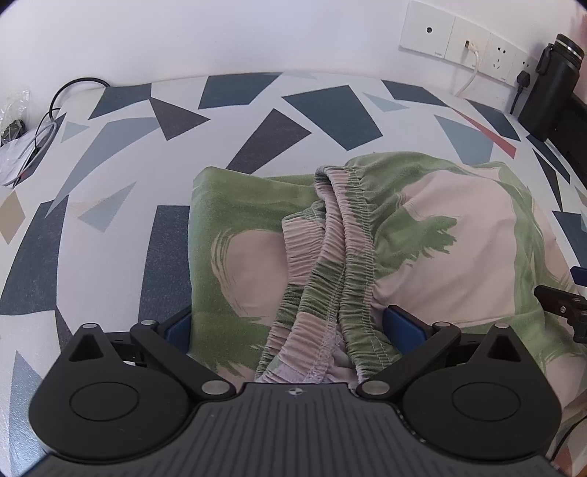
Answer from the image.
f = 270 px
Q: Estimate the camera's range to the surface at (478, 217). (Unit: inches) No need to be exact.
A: approx. 6 in
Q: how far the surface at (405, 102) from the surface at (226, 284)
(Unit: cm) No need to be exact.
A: approx. 34 cm
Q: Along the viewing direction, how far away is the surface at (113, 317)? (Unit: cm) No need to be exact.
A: approx. 14 cm
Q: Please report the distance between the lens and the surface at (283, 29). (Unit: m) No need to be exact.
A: approx. 0.31 m
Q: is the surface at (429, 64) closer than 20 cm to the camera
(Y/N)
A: N
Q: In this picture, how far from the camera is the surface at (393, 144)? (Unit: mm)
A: approx. 261 mm
